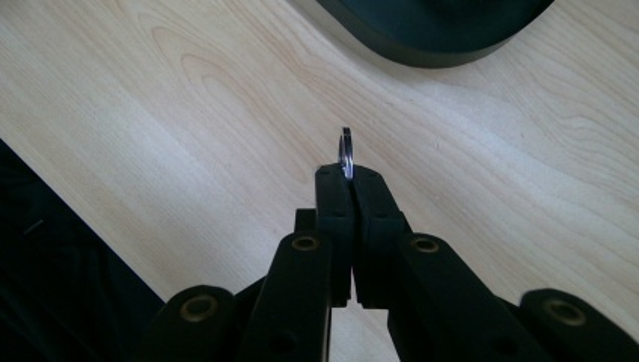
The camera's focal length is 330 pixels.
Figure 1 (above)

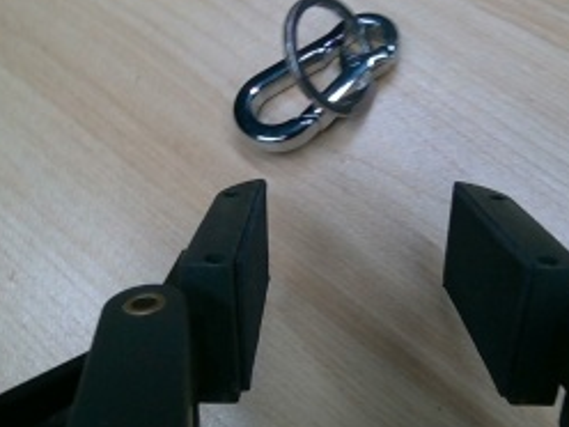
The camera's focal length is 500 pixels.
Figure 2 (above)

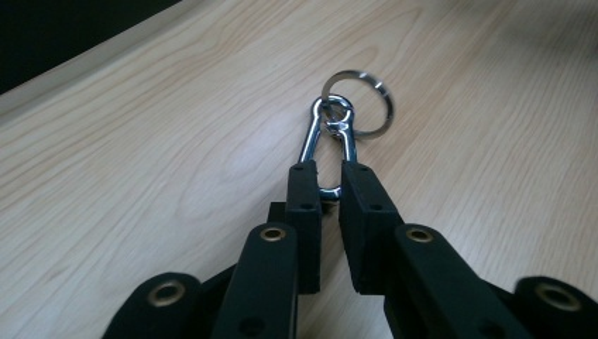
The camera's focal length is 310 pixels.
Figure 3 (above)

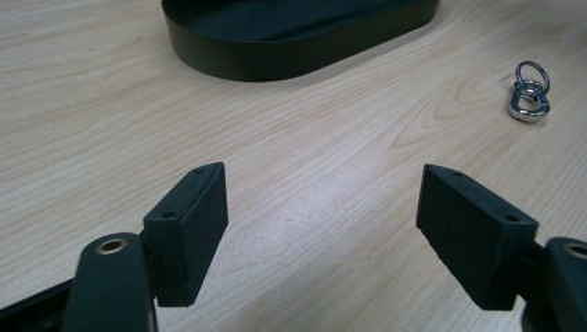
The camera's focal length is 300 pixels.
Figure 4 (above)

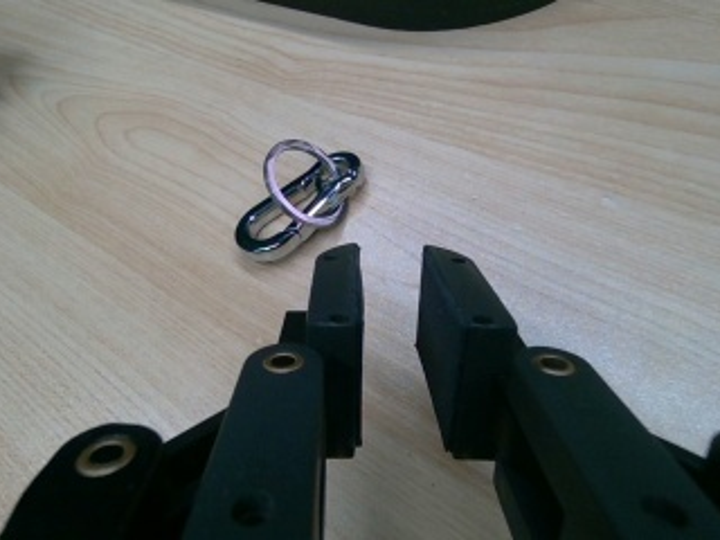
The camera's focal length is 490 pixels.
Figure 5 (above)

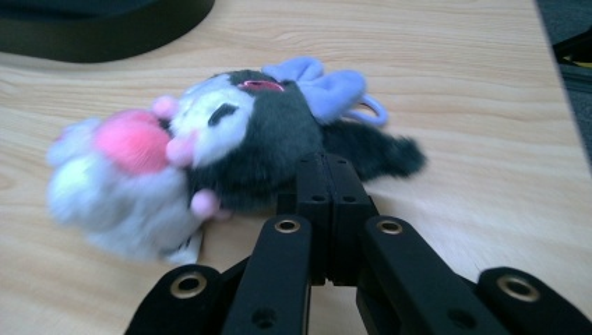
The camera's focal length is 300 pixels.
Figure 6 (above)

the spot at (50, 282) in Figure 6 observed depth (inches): 5
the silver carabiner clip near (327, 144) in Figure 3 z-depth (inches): 5
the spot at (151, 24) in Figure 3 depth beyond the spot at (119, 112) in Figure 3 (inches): 1
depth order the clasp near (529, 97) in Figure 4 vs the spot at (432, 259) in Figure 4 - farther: clasp near (529, 97) in Figure 4
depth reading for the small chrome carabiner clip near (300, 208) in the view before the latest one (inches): 6
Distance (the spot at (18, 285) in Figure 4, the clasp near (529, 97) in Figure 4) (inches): 13
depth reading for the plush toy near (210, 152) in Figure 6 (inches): 4
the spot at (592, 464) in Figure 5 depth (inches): 2
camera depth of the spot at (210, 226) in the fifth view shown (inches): 7
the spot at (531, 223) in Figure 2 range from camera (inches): 3
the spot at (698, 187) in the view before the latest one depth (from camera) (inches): 5
